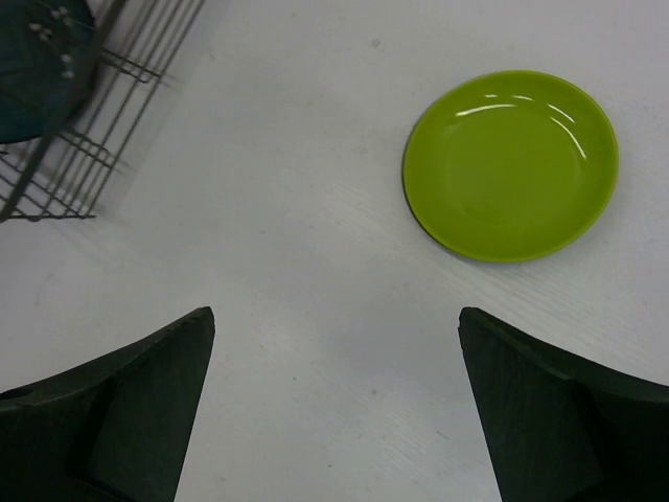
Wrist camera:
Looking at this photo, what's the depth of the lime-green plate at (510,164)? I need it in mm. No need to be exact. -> 320 millimeters or so.
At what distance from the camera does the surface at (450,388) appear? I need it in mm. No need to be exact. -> About 324 millimeters.
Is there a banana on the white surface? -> No, there isn't.
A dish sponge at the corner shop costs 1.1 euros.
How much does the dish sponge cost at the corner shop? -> The dish sponge costs 1.1 euros.
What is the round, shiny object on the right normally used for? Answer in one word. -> Eating
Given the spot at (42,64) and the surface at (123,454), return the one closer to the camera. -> The surface at (123,454) is closer to the camera.
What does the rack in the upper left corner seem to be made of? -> Metal wire
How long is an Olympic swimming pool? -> 50 metres
